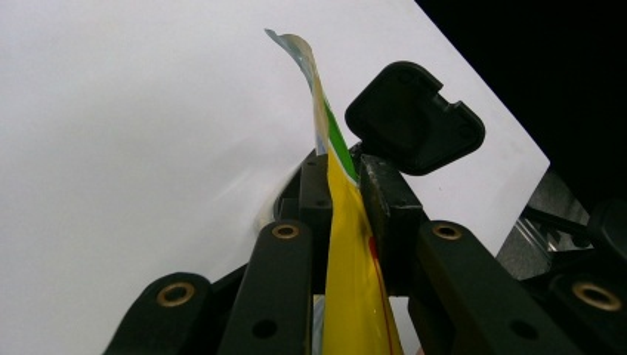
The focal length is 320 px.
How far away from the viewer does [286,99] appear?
12.90 inches

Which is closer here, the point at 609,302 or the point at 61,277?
the point at 609,302

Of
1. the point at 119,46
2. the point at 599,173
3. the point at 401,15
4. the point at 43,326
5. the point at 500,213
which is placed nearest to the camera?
the point at 43,326

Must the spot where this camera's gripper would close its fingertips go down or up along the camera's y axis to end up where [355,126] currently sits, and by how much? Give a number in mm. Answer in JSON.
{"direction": "up", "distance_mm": 38}

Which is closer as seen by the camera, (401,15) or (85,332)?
(85,332)

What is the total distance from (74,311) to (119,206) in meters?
0.076

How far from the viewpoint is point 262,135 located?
1.005ft

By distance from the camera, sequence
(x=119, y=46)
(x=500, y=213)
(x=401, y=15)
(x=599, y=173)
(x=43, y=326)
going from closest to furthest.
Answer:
(x=43, y=326) → (x=119, y=46) → (x=500, y=213) → (x=401, y=15) → (x=599, y=173)

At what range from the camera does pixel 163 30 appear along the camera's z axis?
29.9 centimetres

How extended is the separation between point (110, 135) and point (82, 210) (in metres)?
0.063

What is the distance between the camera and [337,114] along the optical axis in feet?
1.130

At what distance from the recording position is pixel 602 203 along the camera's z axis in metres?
0.370

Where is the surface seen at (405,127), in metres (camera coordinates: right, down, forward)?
(0.059, -0.032, 0.204)

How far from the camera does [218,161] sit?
28.3 cm

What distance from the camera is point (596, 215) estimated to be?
36.3 cm

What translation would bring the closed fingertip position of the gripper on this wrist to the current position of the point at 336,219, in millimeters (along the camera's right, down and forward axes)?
(-4, 9, -24)

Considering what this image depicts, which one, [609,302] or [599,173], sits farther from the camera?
[599,173]

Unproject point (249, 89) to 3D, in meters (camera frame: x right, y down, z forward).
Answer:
(-0.063, -0.087, 0.315)

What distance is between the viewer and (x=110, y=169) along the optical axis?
24.9cm

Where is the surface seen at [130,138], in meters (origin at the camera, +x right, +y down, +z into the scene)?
(-0.149, -0.032, 0.261)

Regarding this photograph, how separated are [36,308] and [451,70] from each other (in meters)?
0.493

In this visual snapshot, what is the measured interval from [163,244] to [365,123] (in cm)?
17.8

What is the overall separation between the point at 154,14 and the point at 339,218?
12.27 inches

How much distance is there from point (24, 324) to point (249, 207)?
0.165 metres

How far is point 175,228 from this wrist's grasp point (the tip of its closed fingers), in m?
0.190

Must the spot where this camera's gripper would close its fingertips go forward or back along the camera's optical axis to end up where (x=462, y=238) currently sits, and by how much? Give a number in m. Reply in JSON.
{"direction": "back", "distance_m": 0.039}

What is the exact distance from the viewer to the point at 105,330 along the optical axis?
21.9 centimetres
